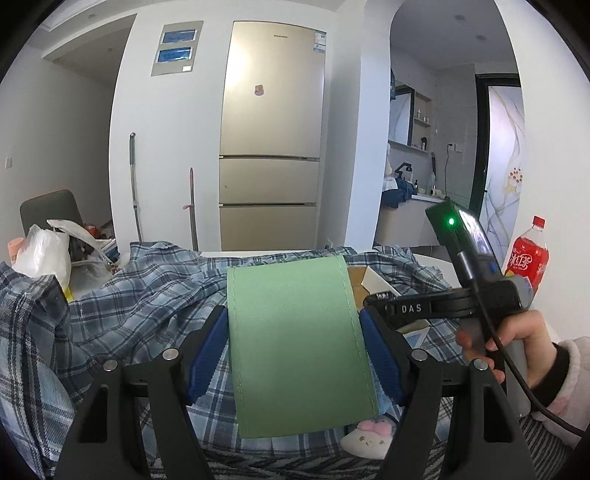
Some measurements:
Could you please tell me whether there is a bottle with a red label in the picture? Yes, there is a bottle with a red label on the right side.
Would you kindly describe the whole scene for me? A gripper with two black fingers is in front of a flat green item, with blue plaid fabric spread out behind it. On the right, a hand holds a black device with a cable, near a bottle with a red label. The room behind has white walls, a tall fridge, a chair and an arched opening to another area.
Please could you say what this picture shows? It shows a black gripper at a flat green item in front of rumpled plaid fabric, inside a home with a tall fridge in the background.
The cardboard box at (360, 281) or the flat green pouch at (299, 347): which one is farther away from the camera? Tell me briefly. The cardboard box, I'd say.
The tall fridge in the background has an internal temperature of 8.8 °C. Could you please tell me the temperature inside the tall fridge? 8.8 °C
